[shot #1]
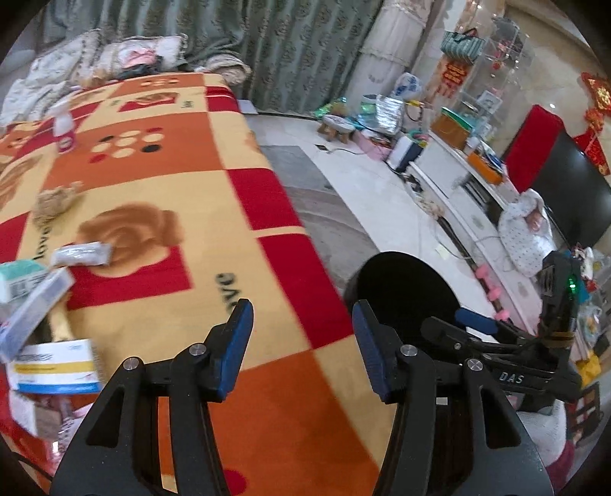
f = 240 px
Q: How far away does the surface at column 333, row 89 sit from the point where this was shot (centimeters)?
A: 192
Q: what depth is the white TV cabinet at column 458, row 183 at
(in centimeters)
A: 128
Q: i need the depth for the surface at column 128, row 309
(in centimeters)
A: 16
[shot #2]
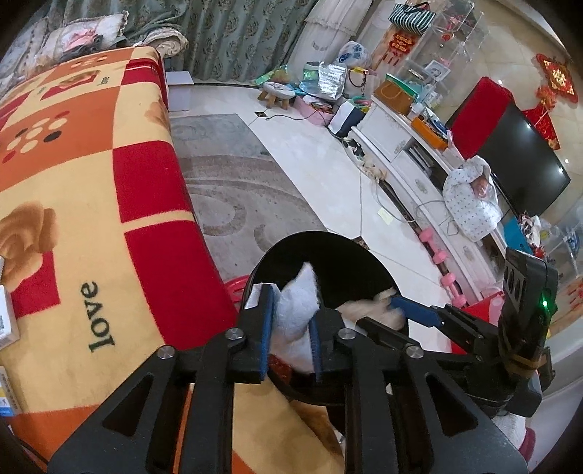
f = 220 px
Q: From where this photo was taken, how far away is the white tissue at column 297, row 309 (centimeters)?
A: 10
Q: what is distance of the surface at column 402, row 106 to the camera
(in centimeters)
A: 116
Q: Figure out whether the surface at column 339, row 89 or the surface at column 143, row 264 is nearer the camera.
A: surface at column 143, row 264
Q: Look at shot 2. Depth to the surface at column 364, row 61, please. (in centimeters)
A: 141
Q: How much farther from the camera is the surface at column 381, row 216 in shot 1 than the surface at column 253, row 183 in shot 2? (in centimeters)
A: 28
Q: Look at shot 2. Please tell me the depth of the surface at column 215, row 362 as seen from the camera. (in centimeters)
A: 6
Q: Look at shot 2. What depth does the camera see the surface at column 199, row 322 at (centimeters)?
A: 15
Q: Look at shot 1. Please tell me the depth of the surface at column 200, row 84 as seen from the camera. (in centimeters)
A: 58
